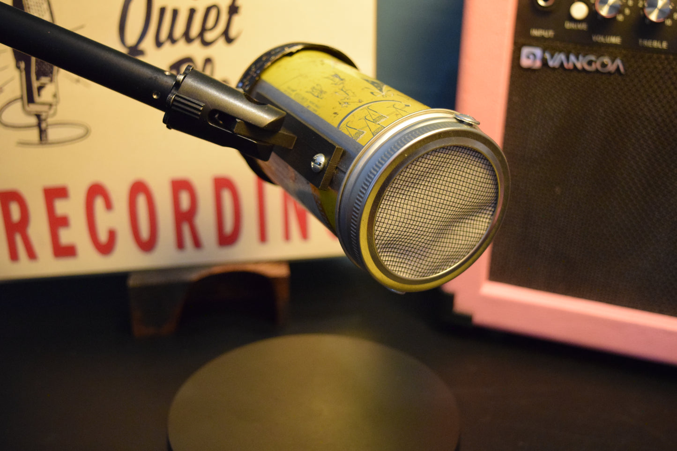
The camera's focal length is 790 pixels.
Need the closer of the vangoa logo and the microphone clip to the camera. microphone clip
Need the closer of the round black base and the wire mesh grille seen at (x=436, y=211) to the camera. wire mesh grille
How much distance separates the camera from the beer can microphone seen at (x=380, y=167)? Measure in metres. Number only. 0.295
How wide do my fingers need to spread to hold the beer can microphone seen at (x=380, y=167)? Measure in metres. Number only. 0.063
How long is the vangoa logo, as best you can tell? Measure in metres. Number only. 0.057
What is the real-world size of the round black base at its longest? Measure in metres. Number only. 0.143
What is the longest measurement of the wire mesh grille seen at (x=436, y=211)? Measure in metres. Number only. 0.059
